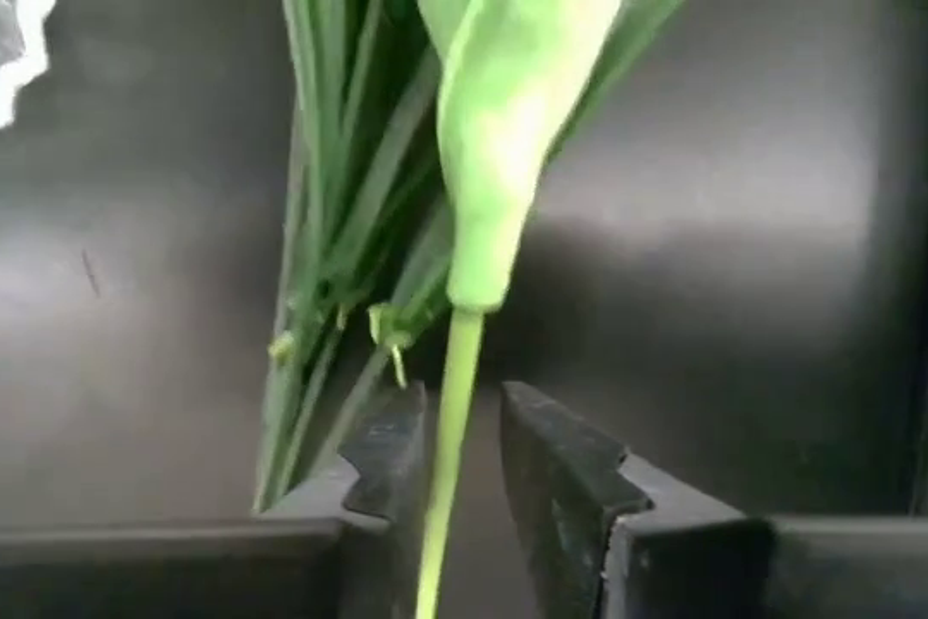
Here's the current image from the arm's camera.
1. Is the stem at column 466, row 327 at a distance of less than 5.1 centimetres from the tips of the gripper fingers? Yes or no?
yes
